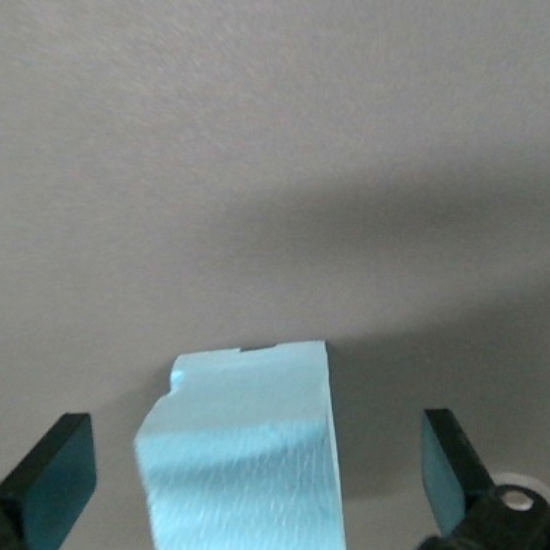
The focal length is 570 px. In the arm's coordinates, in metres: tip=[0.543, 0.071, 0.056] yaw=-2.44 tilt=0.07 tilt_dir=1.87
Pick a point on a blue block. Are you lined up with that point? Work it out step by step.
Blue block: at (248, 461)
Spot straight below the gripper: (260, 447)
Offset right in the image ≈ -0.003 m
Offset up in the image ≈ 0.000 m
Image right, in the arm's axes = (cos(yaw), sin(yaw)) = (cos(-2.44), sin(-2.44)) = (-0.764, -0.645)
Image up, in the arm's axes = (-sin(yaw), cos(yaw)) = (0.645, -0.764)
Move = offset right * image right + offset up * image up = -0.003 * (-0.764, -0.645) + 0.000 * (0.645, -0.764) = (0.002, 0.002) m
Goal = tip + move = (0.543, 0.071) + (0.002, 0.002) = (0.545, 0.073) m
Length of the move = sqrt(0.002^2 + 0.002^2) = 0.003 m
Lined up (within 0.02 m)? 0.003 < 0.02, so yes
